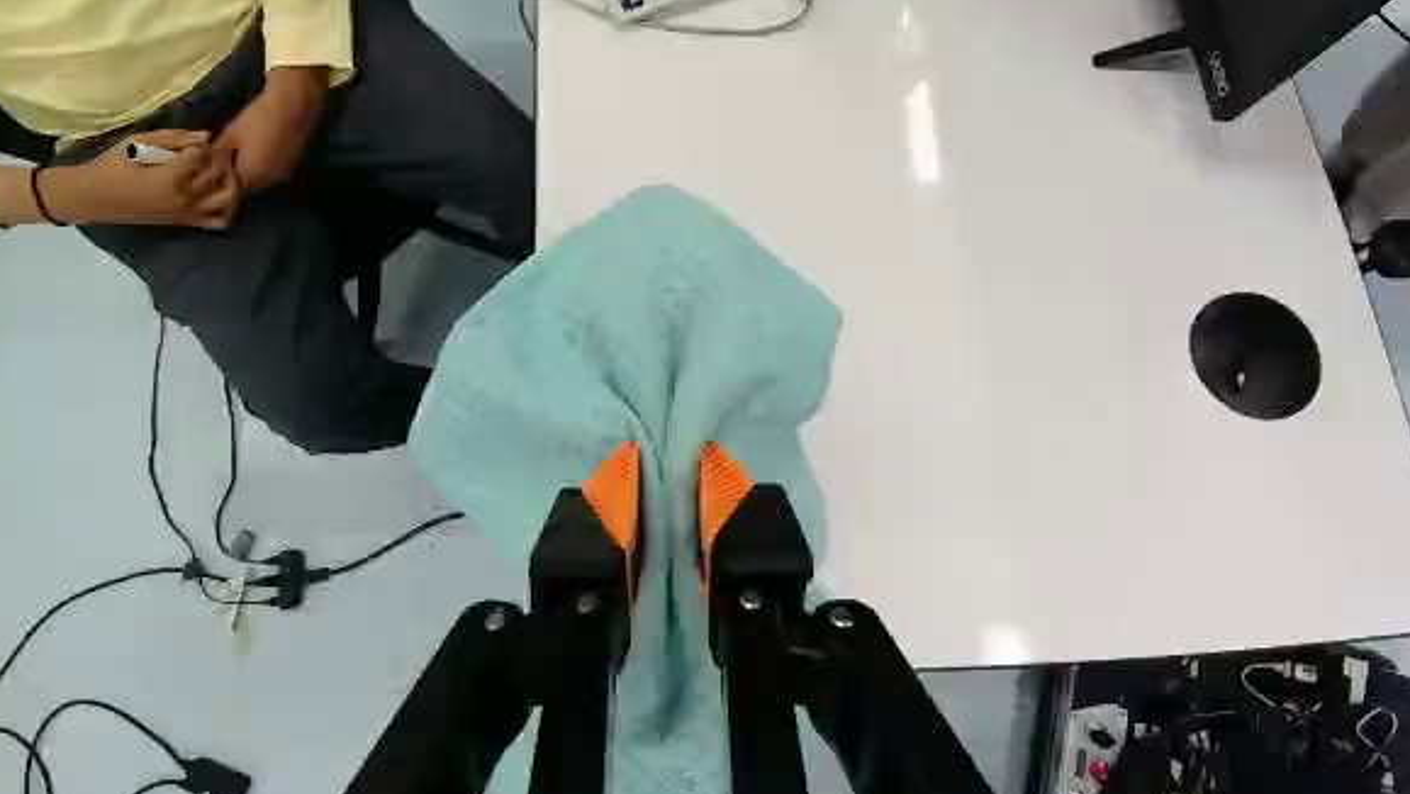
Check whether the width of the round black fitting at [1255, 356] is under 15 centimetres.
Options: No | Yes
Yes
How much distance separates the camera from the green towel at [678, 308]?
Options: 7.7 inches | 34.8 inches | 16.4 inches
7.7 inches
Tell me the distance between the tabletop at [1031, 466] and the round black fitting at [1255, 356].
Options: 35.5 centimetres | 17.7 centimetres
17.7 centimetres
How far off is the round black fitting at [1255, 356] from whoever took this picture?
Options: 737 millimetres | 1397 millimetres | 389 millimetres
389 millimetres
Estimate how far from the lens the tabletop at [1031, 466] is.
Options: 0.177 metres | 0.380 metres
0.380 metres
